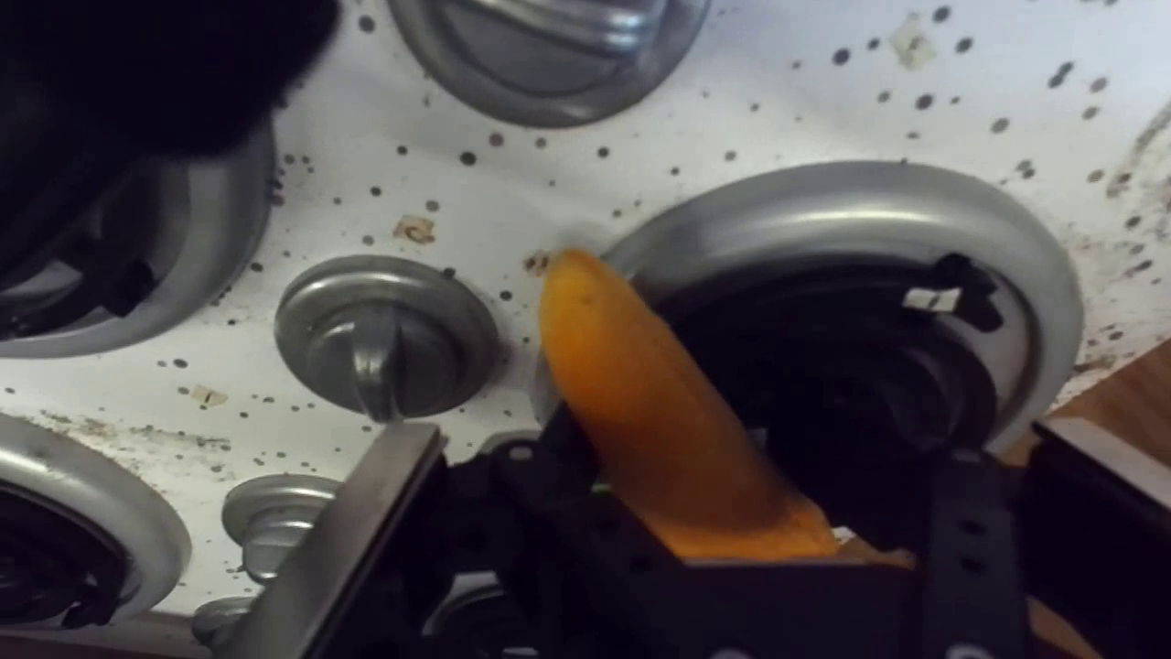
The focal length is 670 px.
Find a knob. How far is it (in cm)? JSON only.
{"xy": [388, 344], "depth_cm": 16.2}
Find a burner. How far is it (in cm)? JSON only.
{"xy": [95, 541], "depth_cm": 21.5}
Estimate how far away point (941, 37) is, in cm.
12.4
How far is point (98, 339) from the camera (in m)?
0.161
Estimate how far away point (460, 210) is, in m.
0.149
